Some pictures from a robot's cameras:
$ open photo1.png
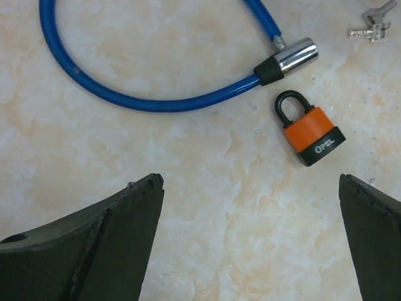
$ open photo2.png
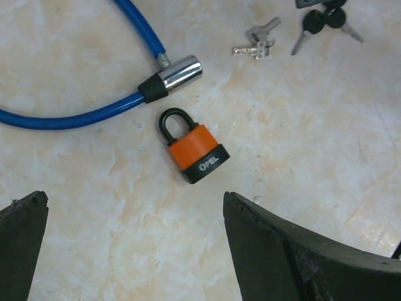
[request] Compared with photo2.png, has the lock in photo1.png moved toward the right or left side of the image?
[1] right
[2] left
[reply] 1
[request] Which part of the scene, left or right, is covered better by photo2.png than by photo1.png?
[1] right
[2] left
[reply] 1
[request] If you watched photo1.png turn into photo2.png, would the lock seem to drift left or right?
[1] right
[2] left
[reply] 2
